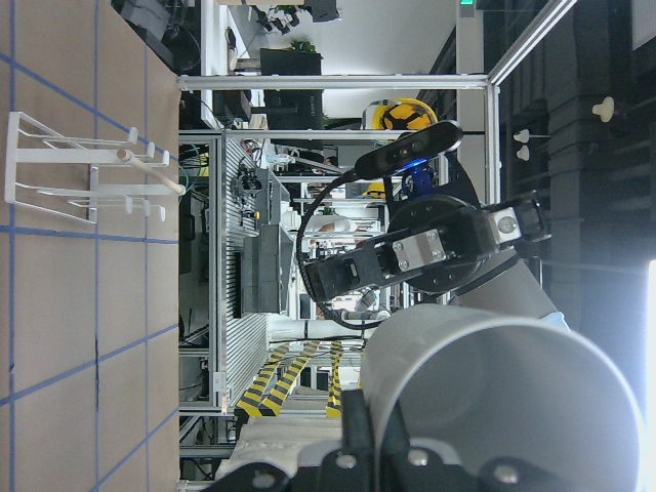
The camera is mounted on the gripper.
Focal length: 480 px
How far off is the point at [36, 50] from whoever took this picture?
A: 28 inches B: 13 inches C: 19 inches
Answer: A
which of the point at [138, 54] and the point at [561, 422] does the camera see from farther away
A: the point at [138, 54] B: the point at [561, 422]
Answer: A
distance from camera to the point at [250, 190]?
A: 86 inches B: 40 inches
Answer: A
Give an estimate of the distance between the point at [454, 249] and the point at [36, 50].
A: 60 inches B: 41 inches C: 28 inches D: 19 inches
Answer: C
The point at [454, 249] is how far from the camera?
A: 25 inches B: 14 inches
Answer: B
